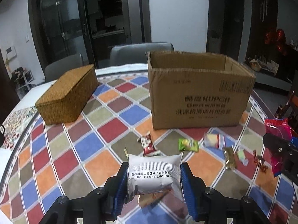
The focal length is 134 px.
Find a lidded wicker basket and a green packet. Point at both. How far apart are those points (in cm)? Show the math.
Lidded wicker basket: pixel (69, 95), depth ≈ 32.1 cm
Green packet: pixel (188, 145), depth ≈ 27.2 cm
Offset in the image plane ≈ 34.4 cm
Depth offset = 32.1 - 27.2 = 4.9 cm
Distance = sqrt(offset in the image plane^2 + depth offset^2) = sqrt(34.4^2 + 4.9^2) = 34.7 cm
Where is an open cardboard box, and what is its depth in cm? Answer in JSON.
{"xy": [200, 92], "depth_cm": 24.2}
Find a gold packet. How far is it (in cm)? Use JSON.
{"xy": [230, 158], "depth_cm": 24.8}
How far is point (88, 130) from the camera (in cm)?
33.7
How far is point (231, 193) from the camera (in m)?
0.205
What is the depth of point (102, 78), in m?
0.565
